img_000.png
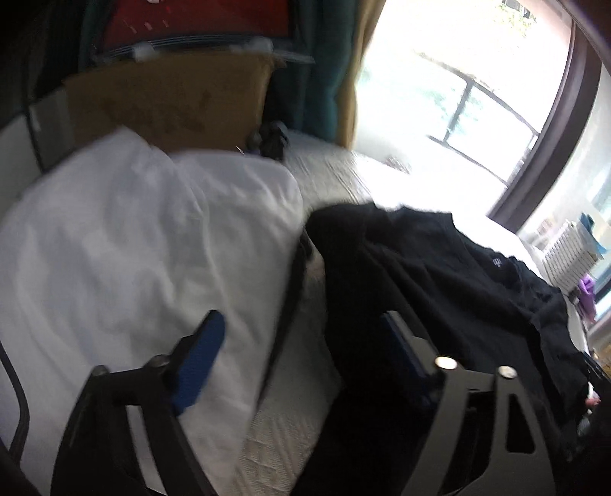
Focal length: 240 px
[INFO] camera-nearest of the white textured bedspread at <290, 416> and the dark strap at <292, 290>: the white textured bedspread
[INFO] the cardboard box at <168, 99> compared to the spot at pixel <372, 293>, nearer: the spot at pixel <372, 293>
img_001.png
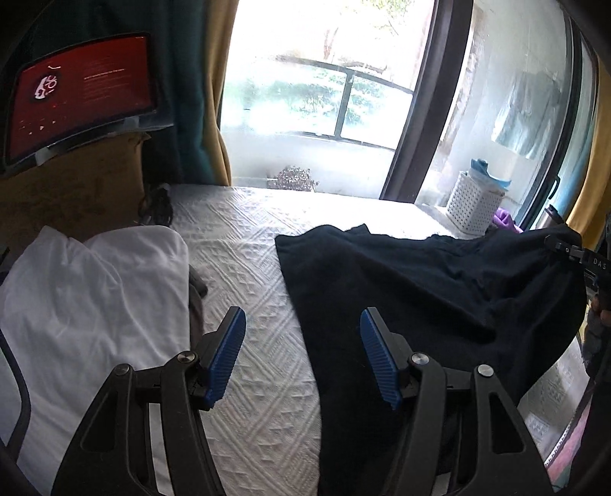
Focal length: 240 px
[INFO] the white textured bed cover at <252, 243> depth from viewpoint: 11.4 inches
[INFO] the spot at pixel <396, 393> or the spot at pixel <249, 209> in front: the spot at pixel <396, 393>
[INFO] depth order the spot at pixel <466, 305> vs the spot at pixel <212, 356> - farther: the spot at pixel <466, 305>
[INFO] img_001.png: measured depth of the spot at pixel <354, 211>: 16.1 inches
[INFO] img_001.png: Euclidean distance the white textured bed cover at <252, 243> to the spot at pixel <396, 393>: 9.9 inches
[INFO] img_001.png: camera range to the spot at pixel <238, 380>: 6.5 inches
